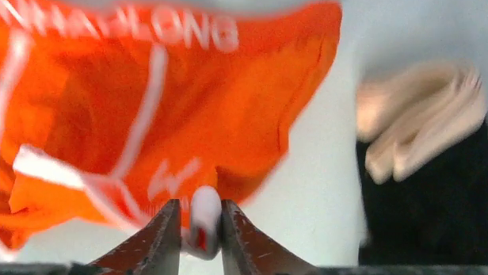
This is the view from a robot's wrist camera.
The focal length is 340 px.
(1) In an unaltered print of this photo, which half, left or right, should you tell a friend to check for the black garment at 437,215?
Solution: Right
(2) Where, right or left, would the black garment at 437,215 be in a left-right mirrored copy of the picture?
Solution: Left
